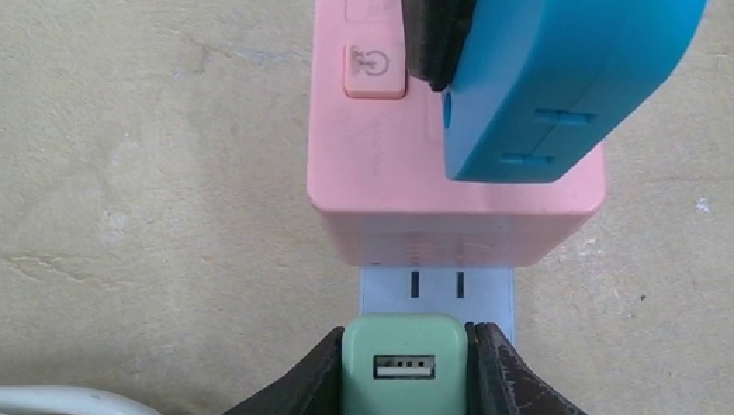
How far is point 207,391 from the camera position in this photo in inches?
7.48

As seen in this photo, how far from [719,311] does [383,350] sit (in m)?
0.13

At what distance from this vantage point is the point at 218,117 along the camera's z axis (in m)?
0.22

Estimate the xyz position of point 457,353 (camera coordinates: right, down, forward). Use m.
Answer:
(0.018, 0.029, 0.119)

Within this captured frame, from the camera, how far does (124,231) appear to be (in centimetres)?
20.7

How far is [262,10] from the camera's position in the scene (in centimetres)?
22.9

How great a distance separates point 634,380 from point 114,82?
0.20 meters

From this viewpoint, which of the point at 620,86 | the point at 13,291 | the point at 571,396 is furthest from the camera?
the point at 13,291

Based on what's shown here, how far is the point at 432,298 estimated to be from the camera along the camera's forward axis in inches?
6.52

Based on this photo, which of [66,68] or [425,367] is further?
[66,68]

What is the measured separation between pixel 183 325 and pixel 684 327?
0.16 meters

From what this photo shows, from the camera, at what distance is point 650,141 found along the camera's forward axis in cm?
20.6

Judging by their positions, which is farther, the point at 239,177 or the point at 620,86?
the point at 239,177

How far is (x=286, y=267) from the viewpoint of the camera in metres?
0.20

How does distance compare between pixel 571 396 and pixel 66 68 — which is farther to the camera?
pixel 66 68

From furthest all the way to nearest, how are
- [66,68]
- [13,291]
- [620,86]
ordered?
[66,68] > [13,291] > [620,86]

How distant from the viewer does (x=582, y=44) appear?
5.8 centimetres

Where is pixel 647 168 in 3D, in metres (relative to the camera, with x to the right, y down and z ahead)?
(0.099, -0.014, 0.204)

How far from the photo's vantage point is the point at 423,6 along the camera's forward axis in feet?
0.26

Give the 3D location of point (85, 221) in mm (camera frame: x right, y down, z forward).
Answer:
(-90, 5, 208)

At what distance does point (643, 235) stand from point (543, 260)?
0.04 meters

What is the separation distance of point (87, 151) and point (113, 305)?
0.176 feet
